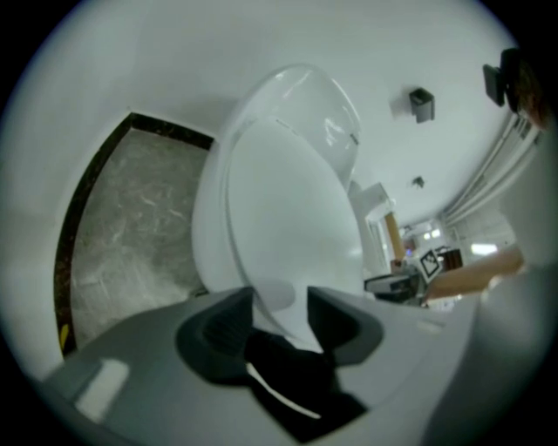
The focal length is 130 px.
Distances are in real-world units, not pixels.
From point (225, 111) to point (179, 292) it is 781 mm.
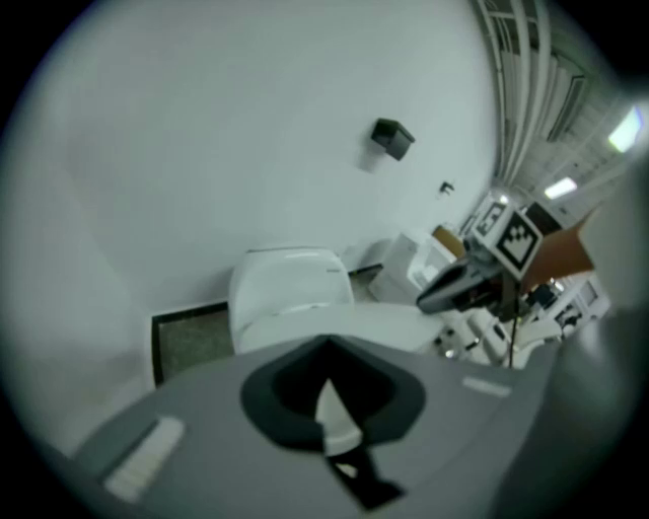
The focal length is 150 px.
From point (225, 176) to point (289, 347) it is 526 mm.
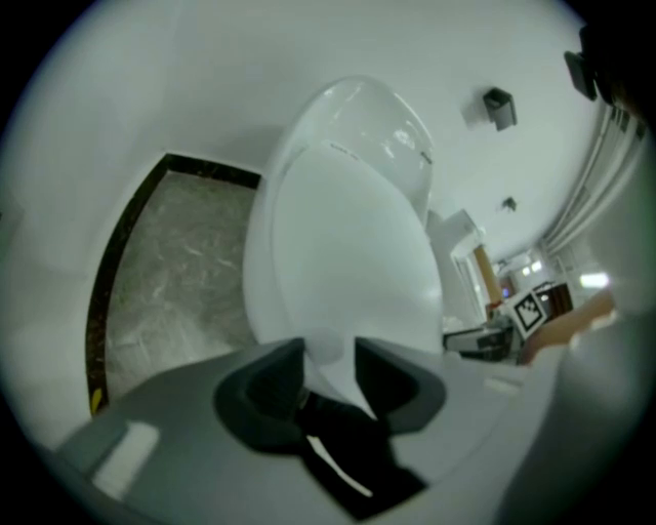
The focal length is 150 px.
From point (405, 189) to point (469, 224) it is 699 mm.
